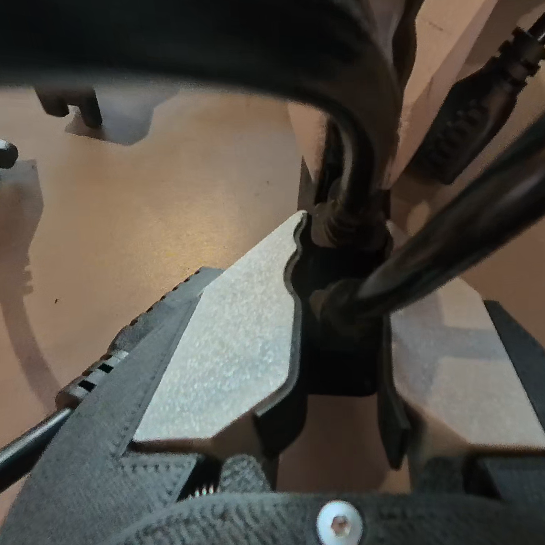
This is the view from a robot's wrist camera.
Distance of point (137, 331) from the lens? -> 133 millimetres.
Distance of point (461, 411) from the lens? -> 64 millimetres.
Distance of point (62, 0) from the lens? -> 32 millimetres.
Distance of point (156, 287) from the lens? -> 182 millimetres.
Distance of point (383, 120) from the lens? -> 62 millimetres.
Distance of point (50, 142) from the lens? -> 207 millimetres.
